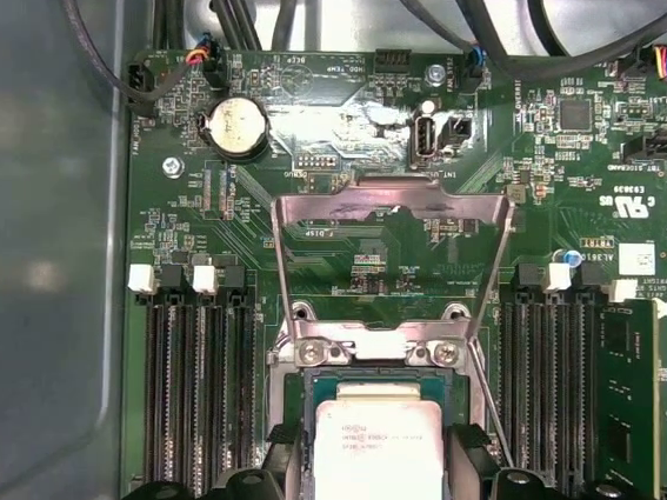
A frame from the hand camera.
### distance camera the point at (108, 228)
6.4in

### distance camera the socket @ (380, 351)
6.3in

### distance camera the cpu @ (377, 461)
6.0in

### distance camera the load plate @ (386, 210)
6.6in

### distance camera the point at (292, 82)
6.8in

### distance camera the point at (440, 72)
6.7in

